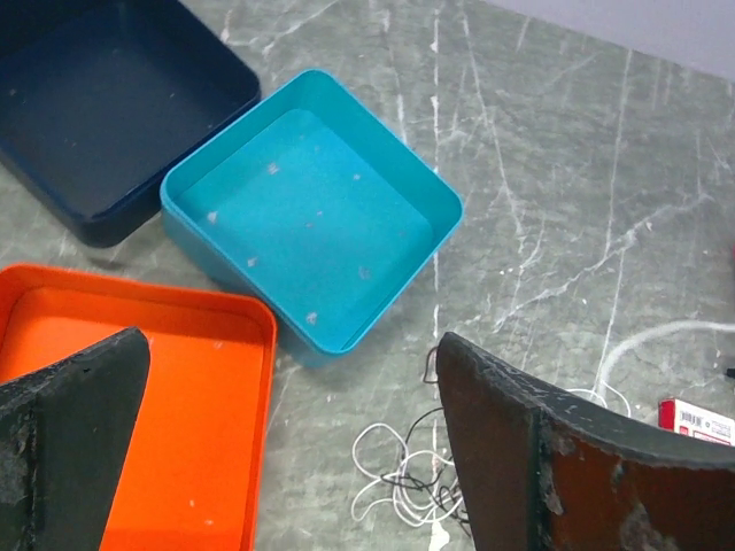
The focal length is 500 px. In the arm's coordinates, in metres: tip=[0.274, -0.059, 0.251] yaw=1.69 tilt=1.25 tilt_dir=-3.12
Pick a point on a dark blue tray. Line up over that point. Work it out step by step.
Dark blue tray: at (91, 86)
Going straight down, the gripper lands at: (214, 409)
Gap right in the picture ≈ -0.124 m
Gap up in the picture ≈ 0.262 m
Picture right, in the arm's axes = (cos(yaw), sin(yaw)) = (cos(1.69), sin(1.69)) = (-0.119, 0.993)
Picture up, in the arm's axes = (-sin(yaw), cos(yaw)) = (-0.993, -0.119)
Move = gap right × picture right + gap up × picture up = -0.124 × (-0.119, 0.993) + 0.262 × (-0.993, -0.119) = (-0.245, -0.154) m
Goal = tip + move = (0.274, -0.059) + (-0.245, -0.154) = (0.029, -0.213) m
Distance to move = √((-0.245)² + (-0.154)²) = 0.289 m
Lined up to begin with (within 0.02 m)? 0.289 ≥ 0.02, so no
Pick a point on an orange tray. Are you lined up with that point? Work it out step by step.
Orange tray: at (53, 309)
Going straight down, the gripper lands at: (214, 409)
Gap right in the picture ≈ -0.120 m
Gap up in the picture ≈ 0.066 m
Picture right, in the arm's axes = (cos(yaw), sin(yaw)) = (cos(1.69), sin(1.69)) = (-0.119, 0.993)
Picture up, in the arm's axes = (-sin(yaw), cos(yaw)) = (-0.993, -0.119)
Move = gap right × picture right + gap up × picture up = -0.120 × (-0.119, 0.993) + 0.066 × (-0.993, -0.119) = (-0.051, -0.127) m
Goal = tip + move = (0.274, -0.059) + (-0.051, -0.127) = (0.223, -0.186) m
Distance to move = √((-0.051)² + (-0.127)²) = 0.137 m
Lined up (within 0.02 m)? 0.137 ≥ 0.02, so no
